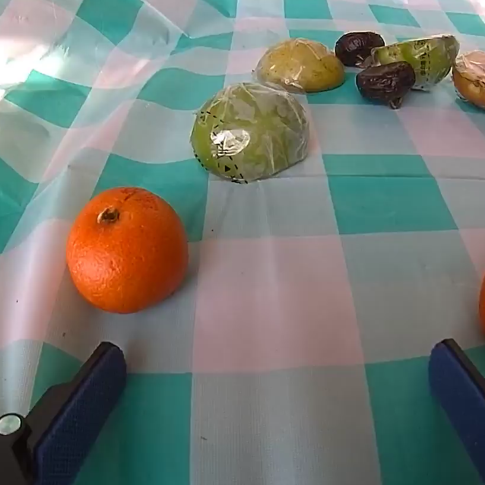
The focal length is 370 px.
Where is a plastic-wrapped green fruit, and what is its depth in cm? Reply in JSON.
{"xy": [251, 132], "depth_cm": 15.8}
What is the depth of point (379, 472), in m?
0.09
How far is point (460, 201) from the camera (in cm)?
16.3
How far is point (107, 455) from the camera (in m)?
0.09
